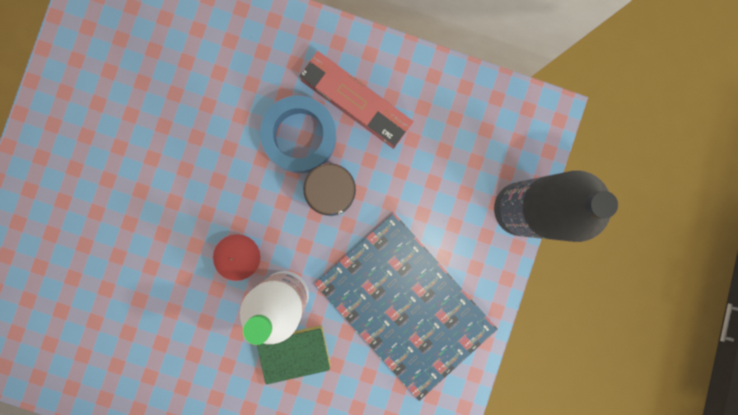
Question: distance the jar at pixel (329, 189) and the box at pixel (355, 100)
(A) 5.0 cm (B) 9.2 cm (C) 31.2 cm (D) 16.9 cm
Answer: D

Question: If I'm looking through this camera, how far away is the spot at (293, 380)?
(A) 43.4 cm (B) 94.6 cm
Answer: B

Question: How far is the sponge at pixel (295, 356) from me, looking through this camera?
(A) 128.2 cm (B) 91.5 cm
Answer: B

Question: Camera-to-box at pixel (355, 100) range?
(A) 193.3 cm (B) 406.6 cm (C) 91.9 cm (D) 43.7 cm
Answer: C

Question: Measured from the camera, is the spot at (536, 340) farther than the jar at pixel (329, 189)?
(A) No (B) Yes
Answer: B

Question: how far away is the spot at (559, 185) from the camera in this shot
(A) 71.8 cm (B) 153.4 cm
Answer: A

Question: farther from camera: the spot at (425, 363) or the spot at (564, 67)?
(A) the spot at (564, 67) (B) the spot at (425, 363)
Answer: A

